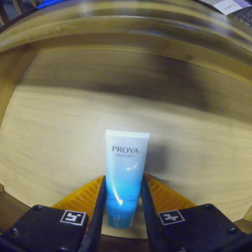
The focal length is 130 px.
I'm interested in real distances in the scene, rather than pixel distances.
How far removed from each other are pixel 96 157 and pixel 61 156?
0.046 metres

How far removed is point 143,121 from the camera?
0.161 m

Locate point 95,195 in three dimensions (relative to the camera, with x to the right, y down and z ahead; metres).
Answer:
(-0.027, 0.070, 0.101)

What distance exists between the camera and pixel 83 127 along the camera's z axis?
0.160 meters

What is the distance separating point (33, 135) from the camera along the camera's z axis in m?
0.155

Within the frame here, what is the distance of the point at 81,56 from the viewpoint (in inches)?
7.40

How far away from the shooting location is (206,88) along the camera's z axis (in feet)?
0.559

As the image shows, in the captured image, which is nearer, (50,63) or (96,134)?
(96,134)

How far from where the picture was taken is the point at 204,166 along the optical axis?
143 millimetres

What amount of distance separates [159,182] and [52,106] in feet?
0.576

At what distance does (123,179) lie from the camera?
0.385 feet

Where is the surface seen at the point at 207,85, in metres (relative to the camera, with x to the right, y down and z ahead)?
(0.129, -0.073, 0.172)

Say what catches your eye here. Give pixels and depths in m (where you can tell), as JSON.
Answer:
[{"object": "countertop", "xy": [106, 4]}, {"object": "blue-and-white tube", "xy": [125, 173], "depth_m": 0.117}]

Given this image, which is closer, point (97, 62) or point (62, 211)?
point (62, 211)

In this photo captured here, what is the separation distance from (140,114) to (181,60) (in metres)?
0.133

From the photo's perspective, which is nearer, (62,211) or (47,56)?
(62,211)

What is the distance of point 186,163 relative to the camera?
146 millimetres

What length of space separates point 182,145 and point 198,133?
3.0 cm
